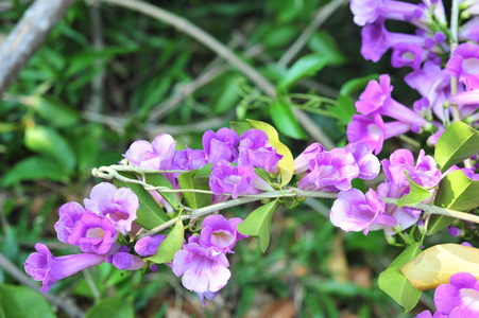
The flower cluster at <89, 235> sits 65 centimetres from the camera.
The vector from the flower cluster at <89, 235> to the yellow leaf at <279, 148> has a length of 17 centimetres.
The physical width of the small green leaflet at <399, 280> comes out to 3 centimetres.
Measured point to point, the small green leaflet at <399, 280> and the purple flower at <57, 265> are 27 centimetres apart.
The physical length of the purple flower at <57, 265> comes to roughly 6 centimetres.
